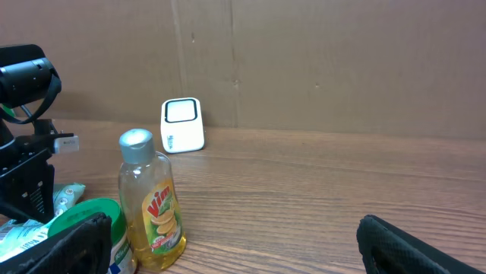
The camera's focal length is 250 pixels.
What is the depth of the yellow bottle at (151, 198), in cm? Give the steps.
True size ≈ 5.4 cm
Endpoints: (122, 205), (174, 194)
Size in pixels = √((174 − 122)² + (205 − 194)²) = 53 px
Distance from the camera = focal length × true size / size in pixels = 250 × 5.4 / 53 = 25.5 cm
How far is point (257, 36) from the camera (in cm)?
54.8
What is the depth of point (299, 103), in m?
0.588
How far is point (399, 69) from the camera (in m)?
0.503
